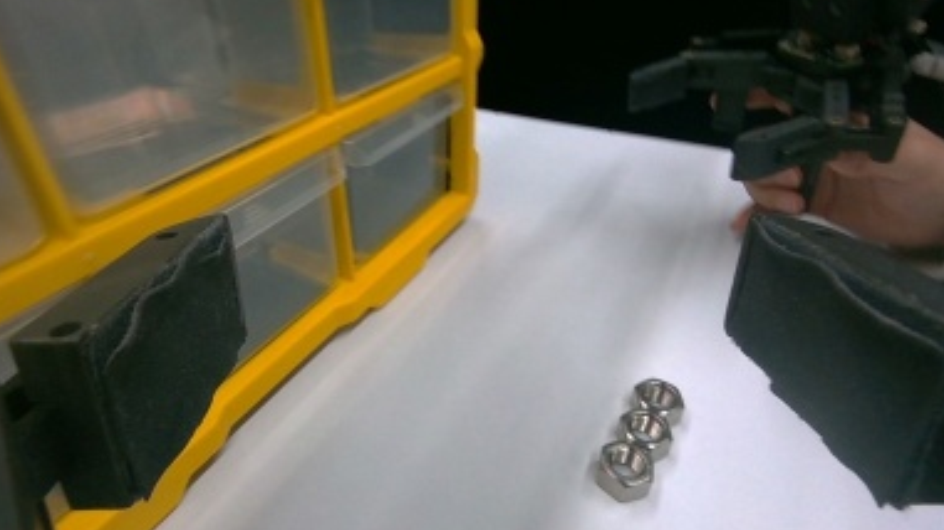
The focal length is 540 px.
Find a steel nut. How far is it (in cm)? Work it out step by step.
Location: (625, 464)
Edges: (625, 442), (625, 501)
Span in the image = 501 − 442 = 59 px
Actual span ≈ 2.4 cm
Distance from the camera = focal length × actual span / span in the image = 540 × 2.4 / 59 = 22.0 cm
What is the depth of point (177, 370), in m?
0.075
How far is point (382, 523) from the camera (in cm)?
21.3
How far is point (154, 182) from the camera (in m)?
0.182
